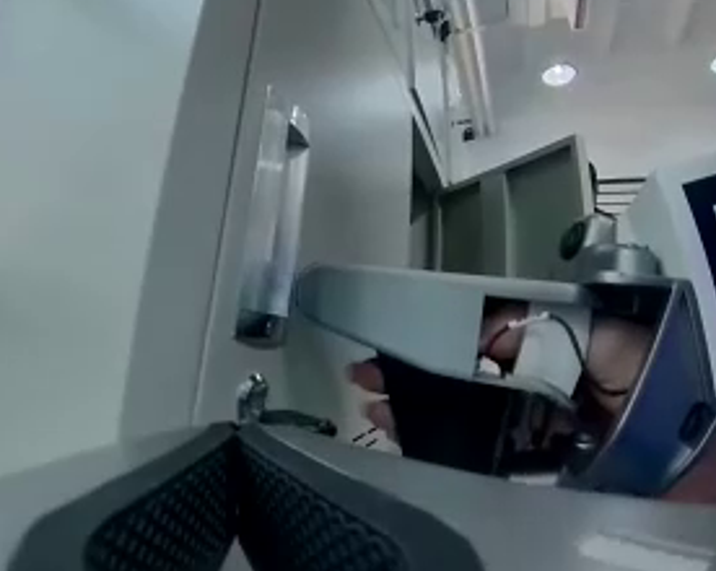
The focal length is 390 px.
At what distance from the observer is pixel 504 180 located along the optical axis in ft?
1.770

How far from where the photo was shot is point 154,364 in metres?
0.106

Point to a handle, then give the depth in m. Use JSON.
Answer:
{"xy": [276, 216], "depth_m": 0.162}

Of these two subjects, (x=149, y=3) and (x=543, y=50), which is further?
(x=543, y=50)

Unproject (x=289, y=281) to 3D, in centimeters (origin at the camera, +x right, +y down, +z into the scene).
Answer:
(-3.0, -0.1, 17.2)

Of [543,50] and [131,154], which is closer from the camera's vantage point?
[131,154]

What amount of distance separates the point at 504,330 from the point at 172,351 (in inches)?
4.07

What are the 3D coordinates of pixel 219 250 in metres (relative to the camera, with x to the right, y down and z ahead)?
(-0.048, -0.012, 0.130)

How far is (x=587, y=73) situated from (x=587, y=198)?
5.911 meters

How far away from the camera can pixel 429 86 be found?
531 mm

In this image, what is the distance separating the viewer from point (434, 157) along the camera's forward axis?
22.23 inches

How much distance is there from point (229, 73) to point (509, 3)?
588.3 cm

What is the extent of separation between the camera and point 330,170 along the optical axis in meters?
0.217

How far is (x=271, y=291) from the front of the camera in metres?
0.160

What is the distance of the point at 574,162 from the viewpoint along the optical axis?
0.450 m

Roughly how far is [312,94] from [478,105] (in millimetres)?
7173

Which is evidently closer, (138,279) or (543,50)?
(138,279)

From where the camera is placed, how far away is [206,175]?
0.398ft
